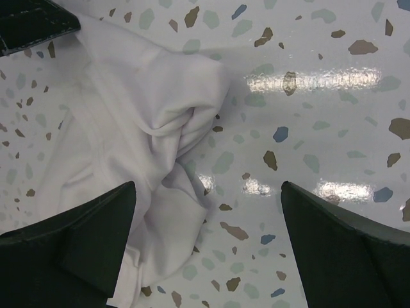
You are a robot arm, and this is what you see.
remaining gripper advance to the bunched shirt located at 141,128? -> Around 7.8 cm.
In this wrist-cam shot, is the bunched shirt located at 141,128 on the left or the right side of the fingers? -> Left.
